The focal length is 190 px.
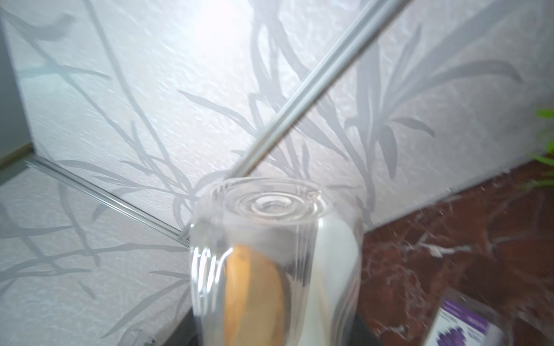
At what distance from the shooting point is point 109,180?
0.684 m

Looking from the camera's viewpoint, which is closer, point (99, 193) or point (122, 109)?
point (122, 109)

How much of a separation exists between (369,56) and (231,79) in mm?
252

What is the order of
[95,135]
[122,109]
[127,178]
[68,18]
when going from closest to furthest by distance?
1. [68,18]
2. [122,109]
3. [95,135]
4. [127,178]

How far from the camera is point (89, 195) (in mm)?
718

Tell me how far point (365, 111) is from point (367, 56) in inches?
3.70

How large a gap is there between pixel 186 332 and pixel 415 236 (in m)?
0.523

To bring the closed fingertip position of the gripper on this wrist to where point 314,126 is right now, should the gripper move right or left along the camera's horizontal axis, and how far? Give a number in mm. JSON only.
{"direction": "right", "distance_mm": 97}

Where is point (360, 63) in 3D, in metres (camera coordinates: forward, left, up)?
(0.333, -0.155, 0.178)

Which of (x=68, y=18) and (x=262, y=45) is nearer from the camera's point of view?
(x=262, y=45)

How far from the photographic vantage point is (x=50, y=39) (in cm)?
40.4

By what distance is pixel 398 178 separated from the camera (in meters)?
0.458

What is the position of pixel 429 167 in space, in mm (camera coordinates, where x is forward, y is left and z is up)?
(426, -349, 14)

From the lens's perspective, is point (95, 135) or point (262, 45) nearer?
point (262, 45)

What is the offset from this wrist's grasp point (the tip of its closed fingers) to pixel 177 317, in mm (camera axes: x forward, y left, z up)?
(603, 328, -428)

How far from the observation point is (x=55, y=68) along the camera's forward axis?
444mm

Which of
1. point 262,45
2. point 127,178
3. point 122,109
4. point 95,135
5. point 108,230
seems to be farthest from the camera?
point 108,230

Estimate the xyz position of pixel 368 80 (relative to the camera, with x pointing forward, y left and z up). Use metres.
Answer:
(0.347, -0.175, 0.158)

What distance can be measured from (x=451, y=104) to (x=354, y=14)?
229mm

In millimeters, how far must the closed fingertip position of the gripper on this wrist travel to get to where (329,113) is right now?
367

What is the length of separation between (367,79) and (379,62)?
28 mm

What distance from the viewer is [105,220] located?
0.710 metres

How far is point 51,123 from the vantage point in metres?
0.556

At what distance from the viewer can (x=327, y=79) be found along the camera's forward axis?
1.100ft

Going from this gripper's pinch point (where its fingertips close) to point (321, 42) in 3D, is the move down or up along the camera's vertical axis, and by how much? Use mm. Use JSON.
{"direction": "up", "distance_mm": 257}

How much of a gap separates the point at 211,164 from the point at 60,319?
58.6 cm

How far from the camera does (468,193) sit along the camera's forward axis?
0.398 metres
